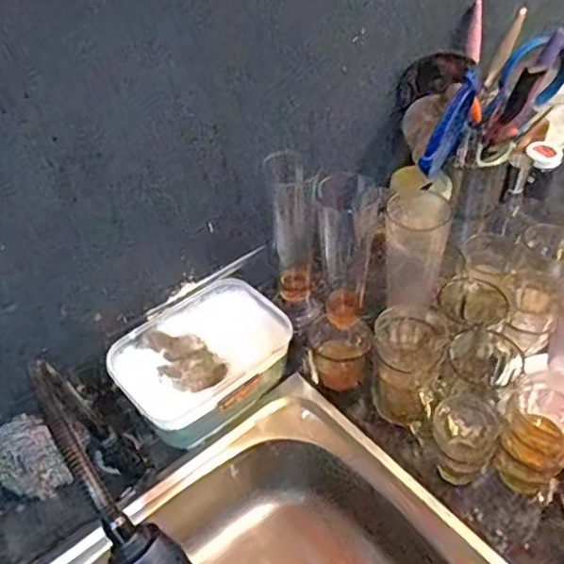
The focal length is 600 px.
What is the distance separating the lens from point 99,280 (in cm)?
67.0

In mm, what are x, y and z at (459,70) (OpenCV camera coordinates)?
(231, -275, 783)

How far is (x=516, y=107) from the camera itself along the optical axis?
0.82 metres

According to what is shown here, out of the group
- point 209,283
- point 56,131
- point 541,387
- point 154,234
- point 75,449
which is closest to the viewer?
point 75,449

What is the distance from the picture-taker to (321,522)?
72.8cm

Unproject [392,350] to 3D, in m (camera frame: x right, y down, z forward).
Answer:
(0.126, 0.078, 0.686)

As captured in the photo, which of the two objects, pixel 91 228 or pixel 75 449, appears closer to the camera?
pixel 75 449

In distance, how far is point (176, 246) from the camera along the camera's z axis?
716 millimetres

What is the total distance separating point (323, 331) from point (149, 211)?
26.6 centimetres

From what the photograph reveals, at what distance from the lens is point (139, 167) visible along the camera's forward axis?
0.63 metres

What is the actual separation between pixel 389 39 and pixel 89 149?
46.5cm

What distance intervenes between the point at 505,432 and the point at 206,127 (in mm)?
439

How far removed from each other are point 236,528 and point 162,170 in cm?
42.8

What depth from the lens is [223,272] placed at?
2.613 ft

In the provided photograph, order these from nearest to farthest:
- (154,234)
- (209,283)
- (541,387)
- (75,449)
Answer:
1. (75,449)
2. (541,387)
3. (154,234)
4. (209,283)

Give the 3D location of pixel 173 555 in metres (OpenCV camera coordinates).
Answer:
(-0.076, 0.191, 0.420)

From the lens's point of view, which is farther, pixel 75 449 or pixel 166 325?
pixel 166 325

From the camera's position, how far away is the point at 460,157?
2.952 ft

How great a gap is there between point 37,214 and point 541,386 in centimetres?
52.4

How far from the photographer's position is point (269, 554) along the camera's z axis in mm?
704

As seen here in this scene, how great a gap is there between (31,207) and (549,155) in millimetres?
774

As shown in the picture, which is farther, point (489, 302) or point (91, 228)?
point (489, 302)

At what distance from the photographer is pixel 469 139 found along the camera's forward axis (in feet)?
2.90
